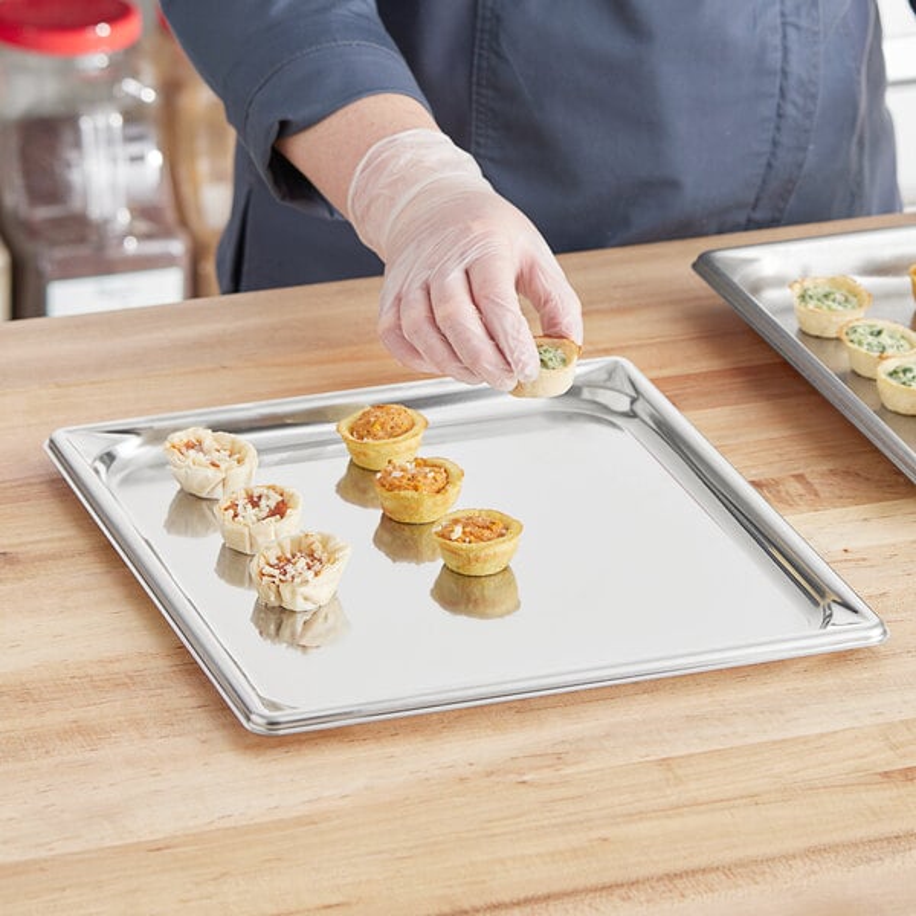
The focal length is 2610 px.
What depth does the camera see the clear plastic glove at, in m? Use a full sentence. Relative to the camera, the clear plastic glove sits at a depth of 1.32 m.
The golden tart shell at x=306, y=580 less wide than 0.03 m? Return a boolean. false
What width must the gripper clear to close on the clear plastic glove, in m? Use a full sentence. Width-wise, the clear plastic glove comes in at 0.09 m.
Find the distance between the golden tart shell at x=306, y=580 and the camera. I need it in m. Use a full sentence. The golden tart shell at x=306, y=580 appears at a camera distance of 1.21 m.
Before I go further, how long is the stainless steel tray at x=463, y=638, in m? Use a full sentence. Along its longest axis, the stainless steel tray at x=463, y=638 measures 0.38 m.
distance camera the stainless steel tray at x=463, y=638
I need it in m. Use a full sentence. Measured from the camera, the stainless steel tray at x=463, y=638 is 1.21 m away.
